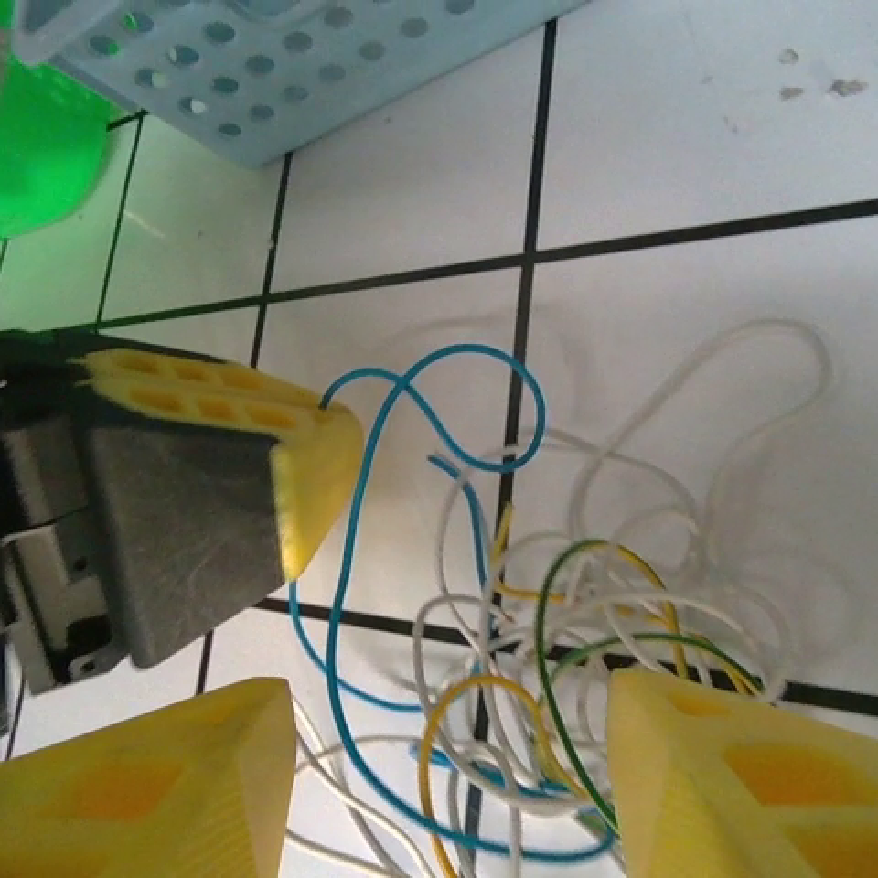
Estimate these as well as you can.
By how much should the gripper move forward to bring its tips level with the light blue basket at pixel (255,77)? Report lengths in cm.
=> About 17.5cm, forward only.
If the hand keeps moving straight where it points, how far until the fingertips are level with the green basket at pixel (48,136)? Report lengths in cm.
=> Looks like 25.1cm.
How far laterally do the gripper fingers have to travel to be aligned with the light blue basket at pixel (255,77)? Report lengths in cm.
=> 5.6cm to the left, more or less.
how far is the green basket at pixel (48,136) off the gripper centerline, left or right? Report lengths in cm.
=> 16.0cm to the left, more or less.
